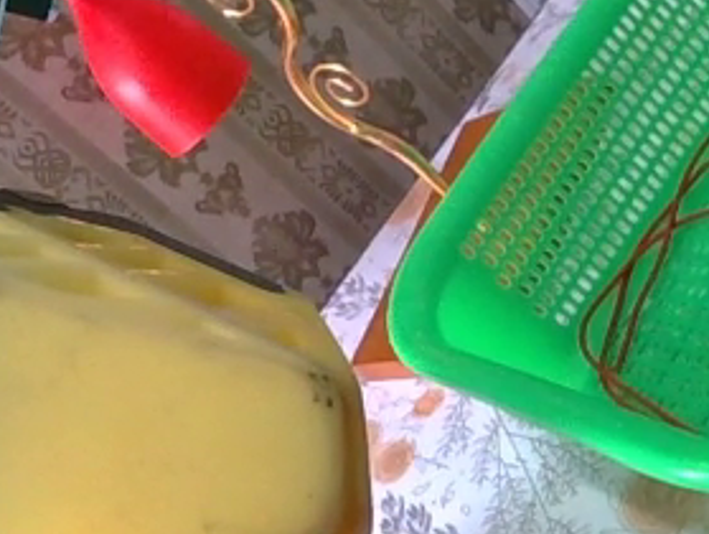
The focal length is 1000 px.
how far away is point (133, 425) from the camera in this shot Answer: ~3 inches.
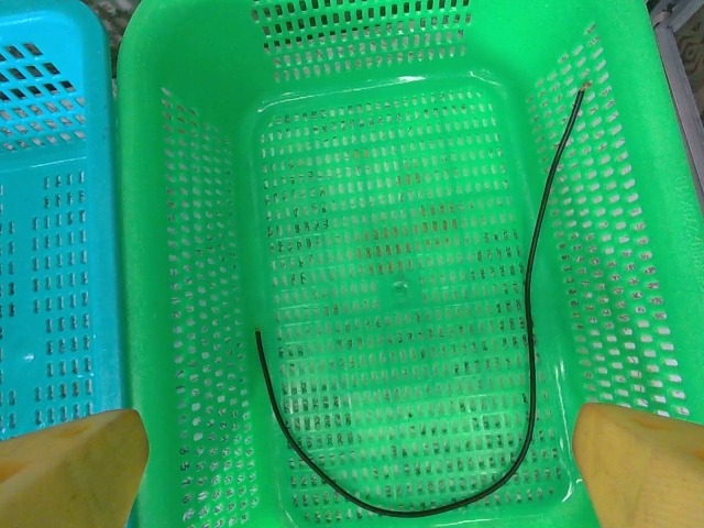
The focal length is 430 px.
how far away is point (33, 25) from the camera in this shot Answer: ~9 inches.
